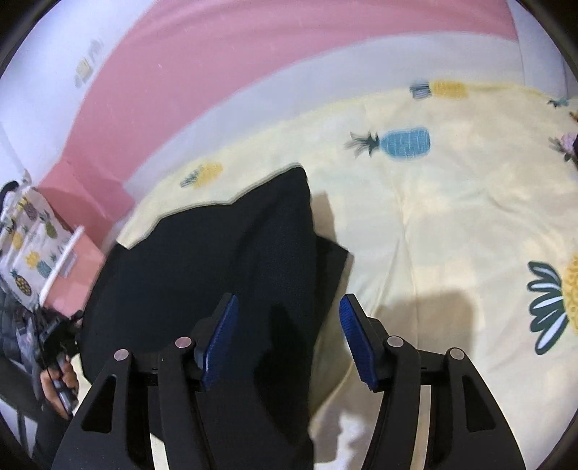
Straight-line distance, the spot at (107,161) to the black garment at (217,275), in mm? No need to be exact.
Answer: 1020 mm
Give the depth of the black garment at (217,275) relative to the camera. Measure in mm. No need to be exact.
Answer: 210 mm
What's the z-distance of the spot at (414,188) from the camera, in mm? No need to be exact.
Answer: 242 mm
Need depth of the pineapple sheet at (452,217) from the camera. Measure in mm. No need to be exact.
Answer: 192 mm
Can you estimate how far the spot at (375,103) is from the pineapple sheet at (452,217), in mm? No need to be exact.
Answer: 371 mm
Estimate how far the spot at (291,226) lies from the spot at (414,188) in the physical scene. Measure in mm. No need to be exact.
Answer: 164 mm
How much distance separates the camera from the spot at (375,103), in mm? No need to be exact.
Answer: 417 mm
Looking at this photo, what's the depth of the spot at (454,309), in mm? No need to be exact.
Answer: 140 mm
